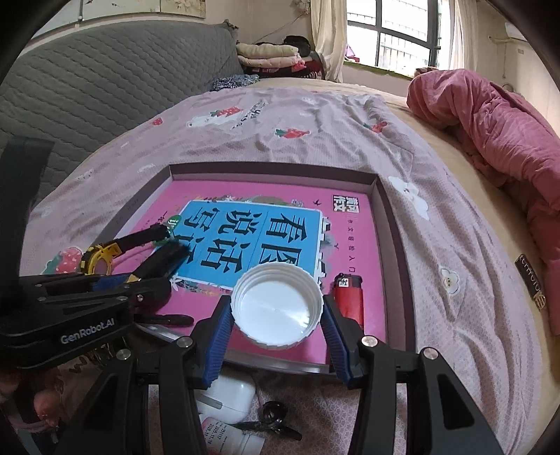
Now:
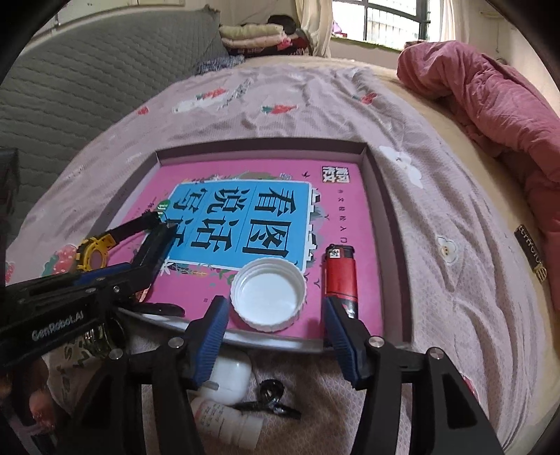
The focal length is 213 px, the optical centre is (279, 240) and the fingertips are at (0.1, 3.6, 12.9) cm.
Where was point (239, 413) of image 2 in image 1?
[241, 432]
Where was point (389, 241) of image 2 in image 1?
[395, 271]
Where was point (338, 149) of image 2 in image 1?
[350, 179]
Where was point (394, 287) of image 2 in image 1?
[399, 316]
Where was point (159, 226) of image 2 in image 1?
[168, 241]
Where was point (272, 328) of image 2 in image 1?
[277, 348]
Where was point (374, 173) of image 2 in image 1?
[383, 204]
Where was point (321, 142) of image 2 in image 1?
[333, 171]
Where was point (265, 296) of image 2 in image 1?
[272, 318]
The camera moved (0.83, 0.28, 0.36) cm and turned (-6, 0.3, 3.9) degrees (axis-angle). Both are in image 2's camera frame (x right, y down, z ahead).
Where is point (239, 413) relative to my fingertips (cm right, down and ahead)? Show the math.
In image 1: (241, 432)
Lens distortion: too large to triangulate
Depth by eye ≈ 9.6 cm
Right of the camera ≈ -2.4 cm
Down from the camera ≈ 10.6 cm
From the fingertips = (right, down, depth) - fingertips = (-2.4, 10.6, 9.6) - (0.1, 3.6, 12.9) = (-2.5, 7.0, -3.3) cm
Between the fingers? no
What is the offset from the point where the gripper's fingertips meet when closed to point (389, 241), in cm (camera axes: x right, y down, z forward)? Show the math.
In image 1: (395, 271)
Lens distortion: too large to triangulate
Depth by eye ≈ 14.7 cm
Right of the camera ≈ 8.3 cm
Down from the camera ≈ 0.1 cm
From the fingertips = (right, down, depth) - fingertips = (8.3, 0.1, 14.7) - (0.1, 3.6, 12.9) = (8.2, -3.5, 1.8) cm
Between the fingers? no
